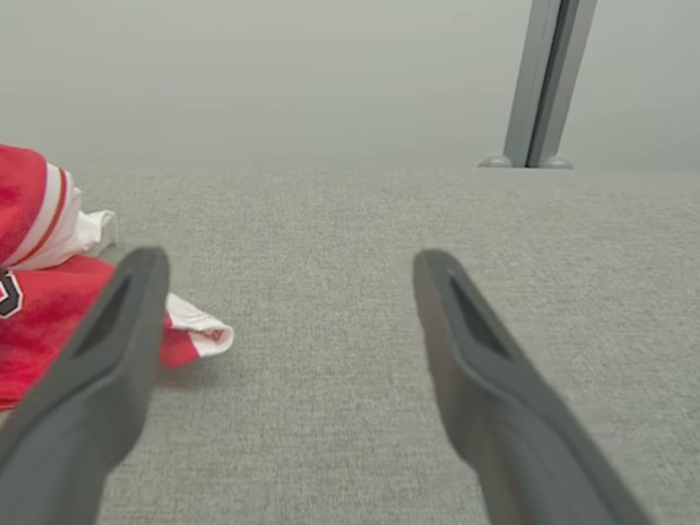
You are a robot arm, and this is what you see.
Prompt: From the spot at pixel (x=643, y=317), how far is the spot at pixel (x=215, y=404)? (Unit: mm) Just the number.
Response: 193

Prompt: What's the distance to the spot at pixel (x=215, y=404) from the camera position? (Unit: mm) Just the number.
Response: 247

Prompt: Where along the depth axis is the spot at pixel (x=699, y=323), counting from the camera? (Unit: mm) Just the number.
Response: 299

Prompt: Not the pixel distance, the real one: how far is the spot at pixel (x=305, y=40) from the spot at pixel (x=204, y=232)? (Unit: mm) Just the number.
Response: 395

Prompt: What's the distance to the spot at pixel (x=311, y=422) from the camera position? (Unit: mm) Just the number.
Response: 243

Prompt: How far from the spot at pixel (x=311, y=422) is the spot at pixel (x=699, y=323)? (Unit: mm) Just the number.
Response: 181

